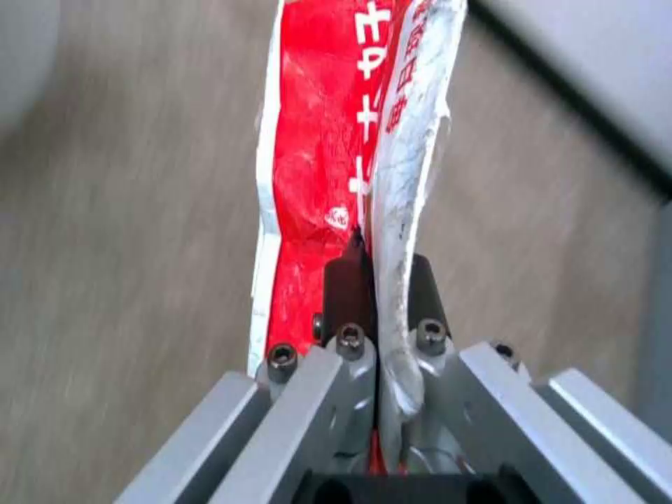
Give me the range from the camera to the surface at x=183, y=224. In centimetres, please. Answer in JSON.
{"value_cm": 33.7}
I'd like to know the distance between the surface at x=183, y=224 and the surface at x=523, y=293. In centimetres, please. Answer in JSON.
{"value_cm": 40.8}
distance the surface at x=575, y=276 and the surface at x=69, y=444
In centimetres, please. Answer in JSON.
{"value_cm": 58.2}
